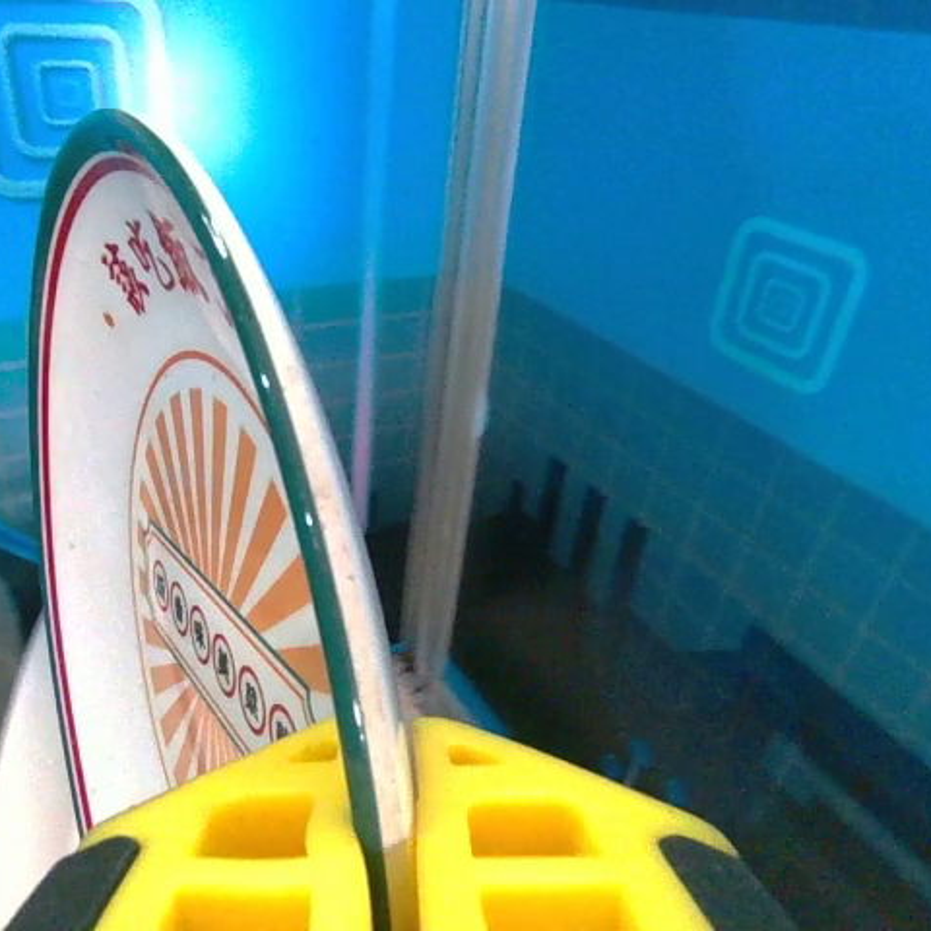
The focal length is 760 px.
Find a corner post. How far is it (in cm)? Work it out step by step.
Pixel: (460, 291)
Edge pixels: (430, 350), (492, 357)
Size in the image = sqrt((492 - 430)^2 + (357 - 350)^2) = 62 px
True size ≈ 5.2 cm
Depth = focal length * true size / size in the image = 760 * 5.2 / 62 = 63.7 cm
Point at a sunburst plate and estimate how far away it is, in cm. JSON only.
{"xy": [179, 582], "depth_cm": 17.6}
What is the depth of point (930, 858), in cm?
37.4
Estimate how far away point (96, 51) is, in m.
0.433
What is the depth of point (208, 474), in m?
0.151
